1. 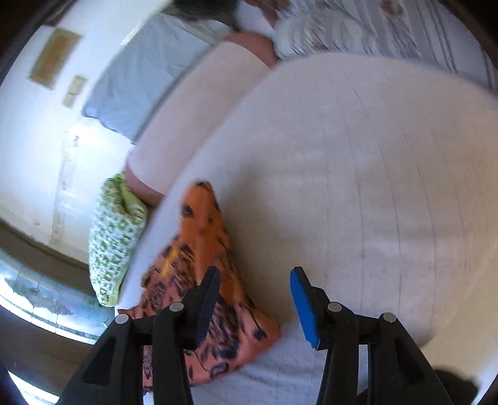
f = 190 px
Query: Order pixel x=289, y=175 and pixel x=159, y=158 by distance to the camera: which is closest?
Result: pixel x=289, y=175
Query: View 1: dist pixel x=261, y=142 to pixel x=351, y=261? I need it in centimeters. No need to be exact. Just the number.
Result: 28
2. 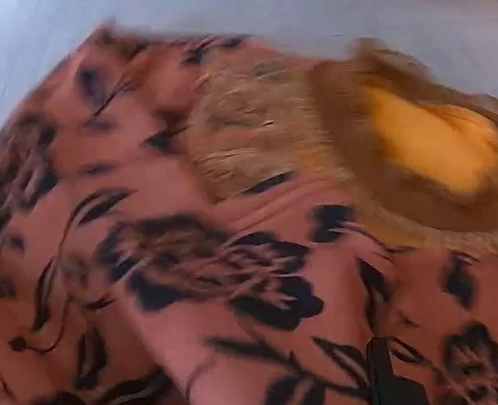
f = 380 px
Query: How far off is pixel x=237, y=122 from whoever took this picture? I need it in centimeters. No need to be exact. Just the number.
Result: 17
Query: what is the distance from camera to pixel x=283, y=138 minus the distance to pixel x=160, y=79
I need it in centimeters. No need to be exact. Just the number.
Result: -3
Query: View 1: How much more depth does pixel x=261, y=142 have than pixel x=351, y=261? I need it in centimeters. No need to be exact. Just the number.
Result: 19
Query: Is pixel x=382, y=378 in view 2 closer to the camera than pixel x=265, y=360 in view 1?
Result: yes
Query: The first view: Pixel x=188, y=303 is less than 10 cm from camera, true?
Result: yes
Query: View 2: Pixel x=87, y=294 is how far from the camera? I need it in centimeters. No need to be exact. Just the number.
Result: 12
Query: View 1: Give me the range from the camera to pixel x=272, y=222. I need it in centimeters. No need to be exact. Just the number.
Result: 26
